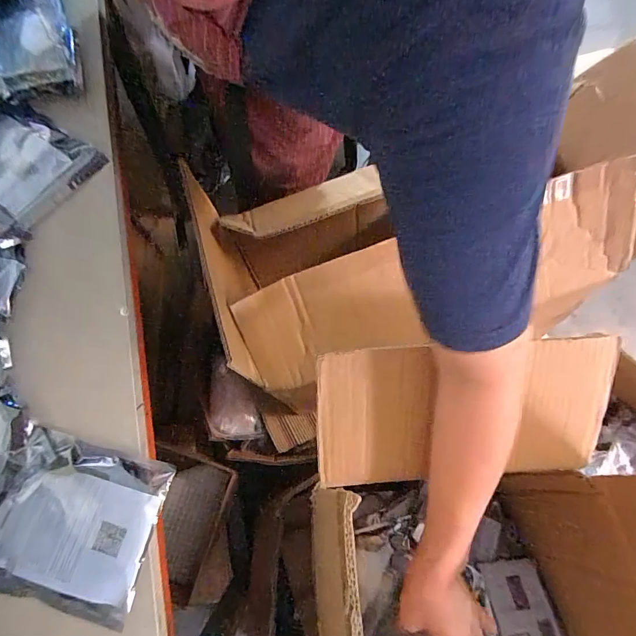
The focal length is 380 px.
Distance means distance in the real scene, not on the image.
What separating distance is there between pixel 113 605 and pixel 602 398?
497mm

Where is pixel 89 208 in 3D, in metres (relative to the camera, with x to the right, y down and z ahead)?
(-0.251, -0.117, 0.418)

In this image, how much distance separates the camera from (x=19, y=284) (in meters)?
0.372

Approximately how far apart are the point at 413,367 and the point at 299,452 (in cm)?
44.2

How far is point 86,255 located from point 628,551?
26.22 inches

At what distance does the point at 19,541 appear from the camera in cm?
27.5

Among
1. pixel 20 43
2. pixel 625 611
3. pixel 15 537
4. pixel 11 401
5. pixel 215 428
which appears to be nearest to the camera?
pixel 15 537

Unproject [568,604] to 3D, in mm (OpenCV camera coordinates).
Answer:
(333, 384, 494)

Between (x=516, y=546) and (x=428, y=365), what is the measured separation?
0.390m

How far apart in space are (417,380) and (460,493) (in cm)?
11.3

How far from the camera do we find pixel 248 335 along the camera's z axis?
1.552 feet

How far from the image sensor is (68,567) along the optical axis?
0.271m

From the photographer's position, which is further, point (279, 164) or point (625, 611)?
point (279, 164)

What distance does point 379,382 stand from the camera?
0.391 m

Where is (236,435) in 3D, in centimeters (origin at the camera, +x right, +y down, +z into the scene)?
(-16.8, 24.3, 74.9)

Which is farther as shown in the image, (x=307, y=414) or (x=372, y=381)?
(x=307, y=414)

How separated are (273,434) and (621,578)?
1.822ft

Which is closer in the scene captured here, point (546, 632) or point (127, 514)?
point (127, 514)

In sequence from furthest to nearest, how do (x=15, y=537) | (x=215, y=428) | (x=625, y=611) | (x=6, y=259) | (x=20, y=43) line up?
(x=215, y=428) > (x=20, y=43) > (x=625, y=611) > (x=6, y=259) > (x=15, y=537)

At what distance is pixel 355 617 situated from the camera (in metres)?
0.242

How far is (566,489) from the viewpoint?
48.9 centimetres

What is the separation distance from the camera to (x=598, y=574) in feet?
1.483

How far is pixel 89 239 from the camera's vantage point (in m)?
0.409
